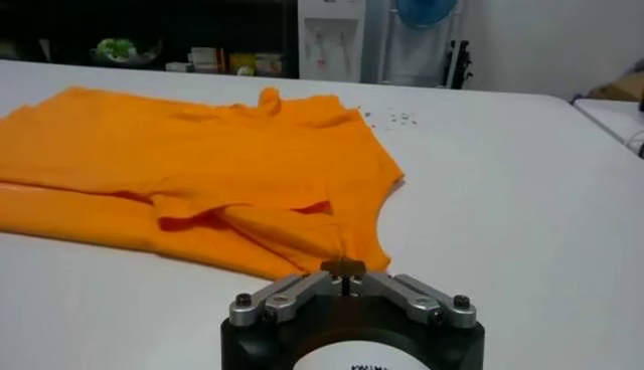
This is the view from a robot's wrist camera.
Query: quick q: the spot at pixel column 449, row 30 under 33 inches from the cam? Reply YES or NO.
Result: NO
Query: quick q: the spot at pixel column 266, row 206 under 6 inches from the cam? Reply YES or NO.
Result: NO
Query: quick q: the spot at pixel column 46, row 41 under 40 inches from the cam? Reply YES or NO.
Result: NO
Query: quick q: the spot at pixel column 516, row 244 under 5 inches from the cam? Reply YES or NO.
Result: NO
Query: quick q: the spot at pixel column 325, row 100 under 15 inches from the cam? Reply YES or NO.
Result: NO
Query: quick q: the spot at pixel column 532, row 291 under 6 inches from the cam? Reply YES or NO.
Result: NO
